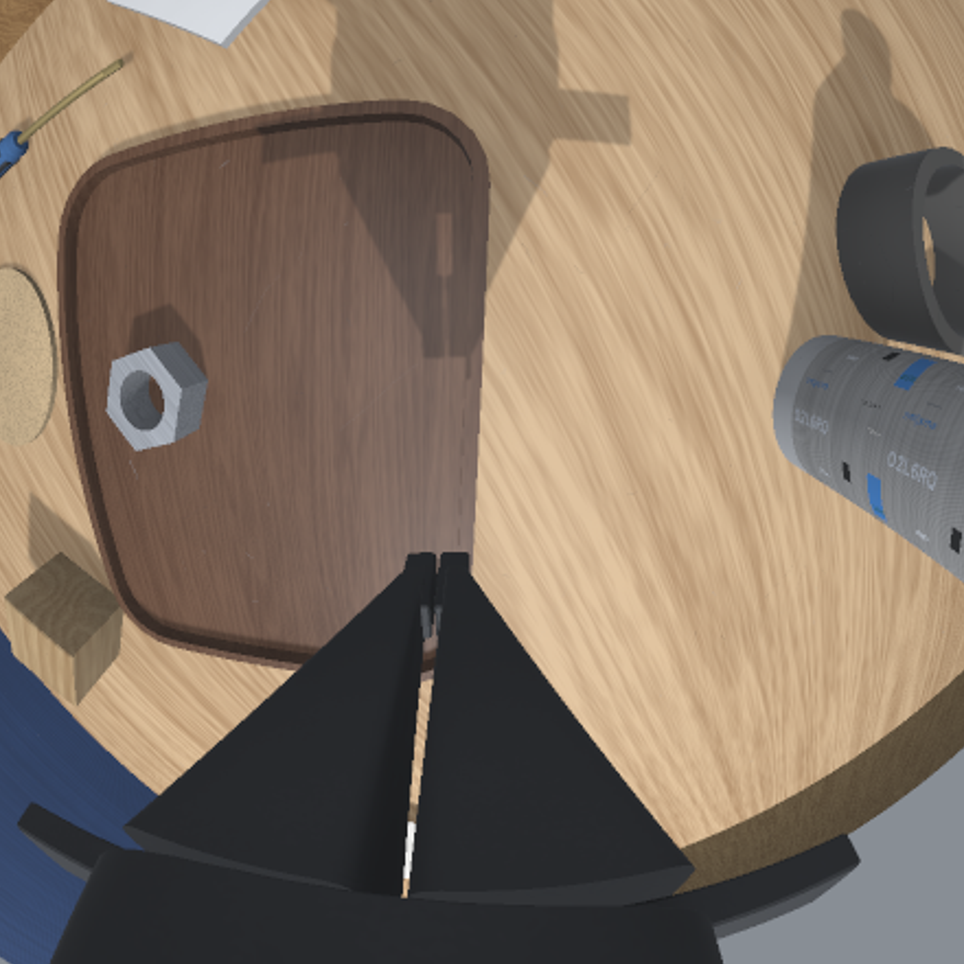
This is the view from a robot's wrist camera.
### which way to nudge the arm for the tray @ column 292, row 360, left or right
Left, no doubt.

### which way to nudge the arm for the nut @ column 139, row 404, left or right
Left, no doubt.

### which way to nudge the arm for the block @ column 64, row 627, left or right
Left, no doubt.

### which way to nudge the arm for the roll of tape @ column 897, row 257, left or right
Right, no doubt.

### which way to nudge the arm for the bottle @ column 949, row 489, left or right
Right, no doubt.

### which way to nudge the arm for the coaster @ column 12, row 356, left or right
Left, no doubt.

